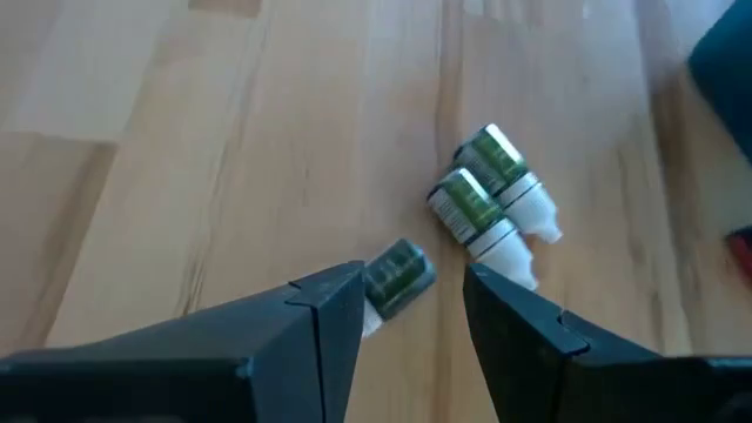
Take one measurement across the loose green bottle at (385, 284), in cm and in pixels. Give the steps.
True size ≈ 1.8 cm
Endpoints: (369, 264), (404, 307)
Size in pixels = √((404 - 369)² + (307 - 264)²) = 55 px
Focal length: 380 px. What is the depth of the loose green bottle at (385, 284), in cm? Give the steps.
Distance from the camera = focal length × true size / size in pixels = 380 × 1.8 / 55 = 12.4 cm
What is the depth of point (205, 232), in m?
0.135
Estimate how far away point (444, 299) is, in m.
0.135
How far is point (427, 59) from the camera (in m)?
0.169
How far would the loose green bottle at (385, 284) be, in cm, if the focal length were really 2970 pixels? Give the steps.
Distance from the camera = focal length × true size / size in pixels = 2970 × 1.8 / 55 = 97.2 cm
